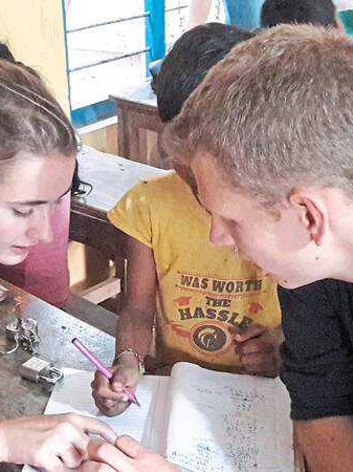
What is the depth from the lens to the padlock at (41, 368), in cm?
120.0
